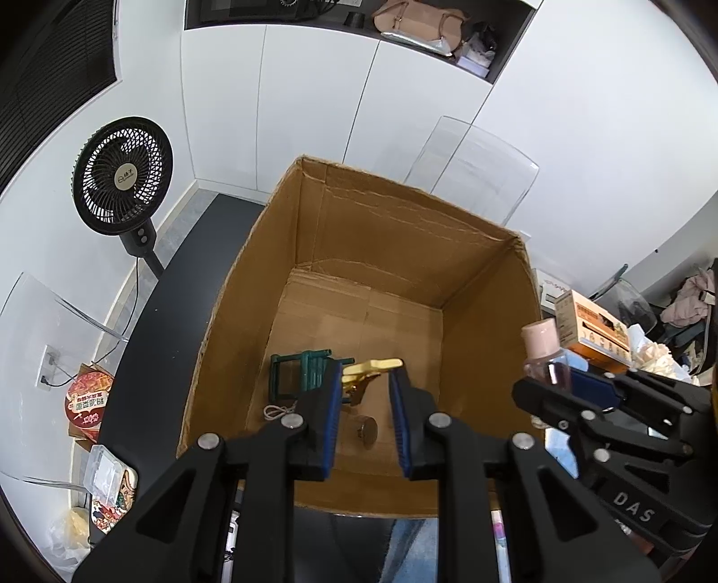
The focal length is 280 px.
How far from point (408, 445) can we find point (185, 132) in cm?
158.9

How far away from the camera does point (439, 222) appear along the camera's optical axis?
1.024 feet

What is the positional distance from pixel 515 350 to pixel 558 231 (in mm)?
1331

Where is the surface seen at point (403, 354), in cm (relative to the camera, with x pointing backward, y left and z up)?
(-40.9, -5.8, -8.8)

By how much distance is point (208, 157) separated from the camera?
116.4 cm

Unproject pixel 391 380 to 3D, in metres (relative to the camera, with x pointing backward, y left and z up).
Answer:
(-0.107, -0.011, -0.033)

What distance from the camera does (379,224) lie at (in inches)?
13.29

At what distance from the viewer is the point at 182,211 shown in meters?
1.289

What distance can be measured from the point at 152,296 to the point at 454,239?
475 mm

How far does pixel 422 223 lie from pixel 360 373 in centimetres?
24.6

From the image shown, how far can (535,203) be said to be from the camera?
42.78 inches

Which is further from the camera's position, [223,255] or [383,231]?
[223,255]

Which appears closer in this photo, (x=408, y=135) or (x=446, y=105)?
(x=446, y=105)

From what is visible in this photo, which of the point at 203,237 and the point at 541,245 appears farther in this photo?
the point at 541,245

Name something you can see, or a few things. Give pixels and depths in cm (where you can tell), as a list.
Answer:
- small green stool (305, 369): 31.6 cm
- clear bottle (549, 363)
- pale cord (276, 411)
- black fan (123, 175)
- open cardboard box (395, 224): 33.1 cm

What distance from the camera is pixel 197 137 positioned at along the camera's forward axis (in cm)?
104.6

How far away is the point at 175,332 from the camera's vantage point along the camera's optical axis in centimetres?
35.0

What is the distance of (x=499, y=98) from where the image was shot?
0.720 meters
